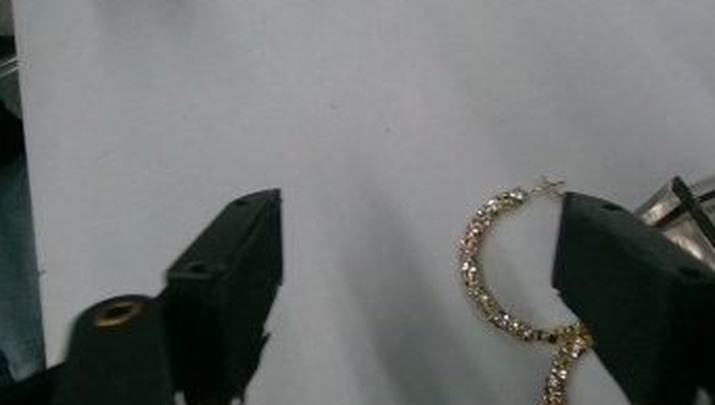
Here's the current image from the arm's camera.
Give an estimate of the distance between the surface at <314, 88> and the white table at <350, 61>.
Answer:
0.016 m
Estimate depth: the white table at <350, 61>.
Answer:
0.162 m
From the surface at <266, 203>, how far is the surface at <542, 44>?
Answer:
0.111 m
